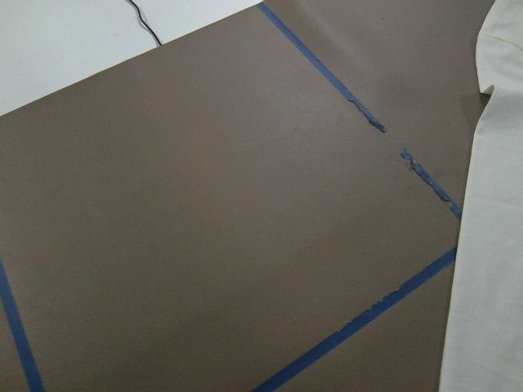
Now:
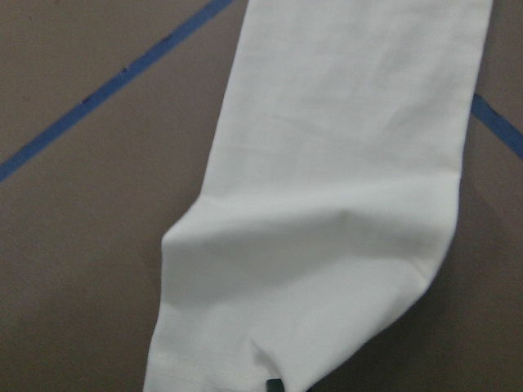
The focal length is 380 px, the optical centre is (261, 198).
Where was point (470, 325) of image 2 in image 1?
out of view
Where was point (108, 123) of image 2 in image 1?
[362, 348]
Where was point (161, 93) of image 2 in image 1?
[399, 330]
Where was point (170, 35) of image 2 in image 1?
[399, 284]
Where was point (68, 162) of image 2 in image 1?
[334, 377]
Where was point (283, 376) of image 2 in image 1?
out of view
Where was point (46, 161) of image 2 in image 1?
[317, 373]
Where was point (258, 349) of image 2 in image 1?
out of view
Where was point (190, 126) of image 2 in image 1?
[424, 360]
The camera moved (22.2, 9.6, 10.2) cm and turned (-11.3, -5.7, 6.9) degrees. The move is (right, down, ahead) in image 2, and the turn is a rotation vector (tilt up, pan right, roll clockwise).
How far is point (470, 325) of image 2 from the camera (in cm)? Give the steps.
Same point in image 1: out of view, so can't triangulate
Estimated depth ≈ 17.5 cm
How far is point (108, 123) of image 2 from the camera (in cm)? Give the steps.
Same point in image 1: (362, 348)
Lens distortion: small
Without the rotation = (362, 348) rotated by (11.3, 5.7, -6.9) degrees = (410, 255)
Disparity in x = 410 - 108 = 302 px
Pixels from centre = 410 - 261 = 149 px
Depth = (focal length * move right - pixels from centre * move ahead) / disparity = (380 * 22.2 - 149 * 10.2) / 302 = (8436 - 1519.8) / 302 = 6916.2 / 302 = 22.9 cm
